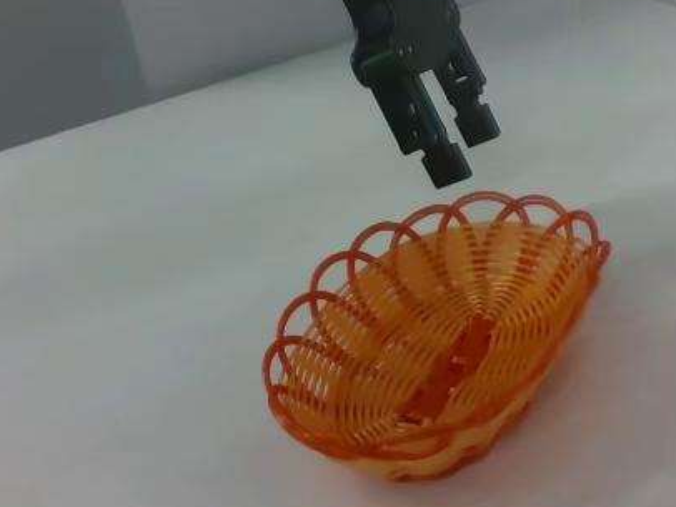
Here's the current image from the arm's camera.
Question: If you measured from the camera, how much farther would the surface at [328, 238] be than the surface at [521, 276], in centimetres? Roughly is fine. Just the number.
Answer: 12

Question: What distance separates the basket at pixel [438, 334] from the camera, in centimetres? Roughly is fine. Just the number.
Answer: 46

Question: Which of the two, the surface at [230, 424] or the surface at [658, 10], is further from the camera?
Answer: surface at [658, 10]

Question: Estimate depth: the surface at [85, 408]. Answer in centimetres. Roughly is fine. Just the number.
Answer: 48

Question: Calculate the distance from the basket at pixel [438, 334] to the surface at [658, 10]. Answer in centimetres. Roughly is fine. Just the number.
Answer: 44

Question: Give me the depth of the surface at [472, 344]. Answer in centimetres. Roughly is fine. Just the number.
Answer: 45

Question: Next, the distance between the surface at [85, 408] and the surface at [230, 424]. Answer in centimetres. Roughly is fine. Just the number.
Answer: 8

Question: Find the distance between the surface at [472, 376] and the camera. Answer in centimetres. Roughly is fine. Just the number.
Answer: 43

